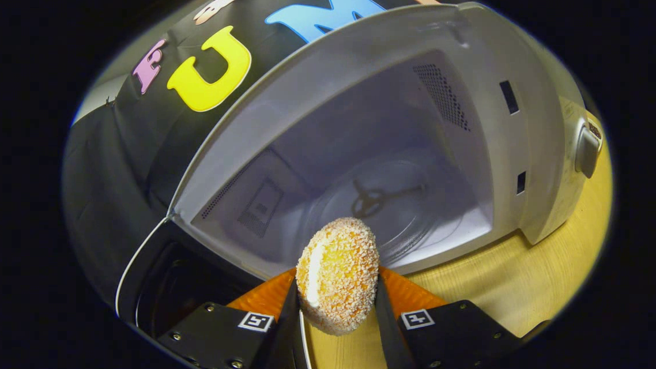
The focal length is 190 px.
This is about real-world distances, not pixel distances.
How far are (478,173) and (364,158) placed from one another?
10.19 inches

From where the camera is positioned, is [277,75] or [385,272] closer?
[277,75]

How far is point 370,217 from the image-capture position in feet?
0.768

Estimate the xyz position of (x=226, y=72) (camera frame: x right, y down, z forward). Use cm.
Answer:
(-30.4, -37.9, 38.8)

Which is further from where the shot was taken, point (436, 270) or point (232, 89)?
point (232, 89)

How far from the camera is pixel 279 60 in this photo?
37.8 centimetres

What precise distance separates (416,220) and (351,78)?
175 mm

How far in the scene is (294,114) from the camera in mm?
86

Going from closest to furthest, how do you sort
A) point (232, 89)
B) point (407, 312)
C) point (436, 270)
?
point (407, 312)
point (436, 270)
point (232, 89)

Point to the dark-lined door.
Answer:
(155, 274)

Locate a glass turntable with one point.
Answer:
(392, 207)

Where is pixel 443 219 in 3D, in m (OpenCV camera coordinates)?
(0.118, 0.040, 0.160)

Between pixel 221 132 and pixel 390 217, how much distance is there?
201mm

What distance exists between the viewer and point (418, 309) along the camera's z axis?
6.5 centimetres

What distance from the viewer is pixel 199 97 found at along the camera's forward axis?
419 millimetres

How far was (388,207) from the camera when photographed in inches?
8.96

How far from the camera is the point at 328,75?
7.1 centimetres

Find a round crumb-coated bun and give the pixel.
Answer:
(339, 274)

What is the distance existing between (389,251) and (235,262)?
173mm

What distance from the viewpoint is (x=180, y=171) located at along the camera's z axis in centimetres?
53.8
